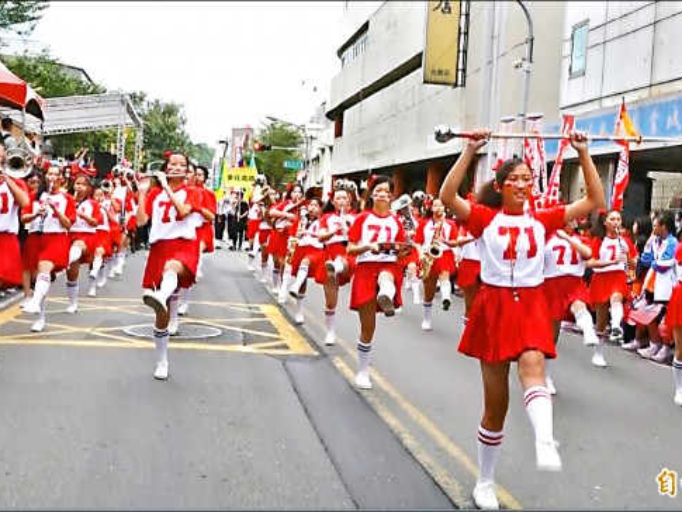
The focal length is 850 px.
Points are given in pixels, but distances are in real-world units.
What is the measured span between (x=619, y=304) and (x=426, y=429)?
13.8 ft

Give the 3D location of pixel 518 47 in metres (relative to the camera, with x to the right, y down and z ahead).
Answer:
(0.56, -0.66, 2.68)

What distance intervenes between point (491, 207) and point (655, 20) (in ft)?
3.82

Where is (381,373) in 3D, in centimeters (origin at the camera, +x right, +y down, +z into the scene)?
(30, 87, 635)

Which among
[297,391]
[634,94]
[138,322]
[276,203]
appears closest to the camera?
[634,94]

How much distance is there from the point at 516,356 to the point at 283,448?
55.4 inches

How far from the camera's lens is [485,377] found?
3396 mm

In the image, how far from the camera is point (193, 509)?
2.84 meters

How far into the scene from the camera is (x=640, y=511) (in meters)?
3.23

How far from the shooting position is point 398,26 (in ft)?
15.1

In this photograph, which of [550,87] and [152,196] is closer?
[550,87]

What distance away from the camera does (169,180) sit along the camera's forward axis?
17.0 ft

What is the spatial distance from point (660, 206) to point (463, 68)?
5.08m

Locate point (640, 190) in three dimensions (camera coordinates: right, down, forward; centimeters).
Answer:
(189, -41, 536)

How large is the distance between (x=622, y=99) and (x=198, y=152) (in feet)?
10.4

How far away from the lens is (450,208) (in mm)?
3329

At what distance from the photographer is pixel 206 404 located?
15.9 ft

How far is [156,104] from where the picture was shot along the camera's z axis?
3633 mm

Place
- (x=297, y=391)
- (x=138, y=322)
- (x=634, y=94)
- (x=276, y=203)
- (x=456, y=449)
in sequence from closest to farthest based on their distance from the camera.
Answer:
(x=634, y=94) → (x=456, y=449) → (x=297, y=391) → (x=138, y=322) → (x=276, y=203)

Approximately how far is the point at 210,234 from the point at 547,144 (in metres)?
3.96

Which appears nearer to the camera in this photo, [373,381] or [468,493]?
[468,493]

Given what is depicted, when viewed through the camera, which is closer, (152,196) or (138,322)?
(152,196)

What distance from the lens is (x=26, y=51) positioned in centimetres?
281
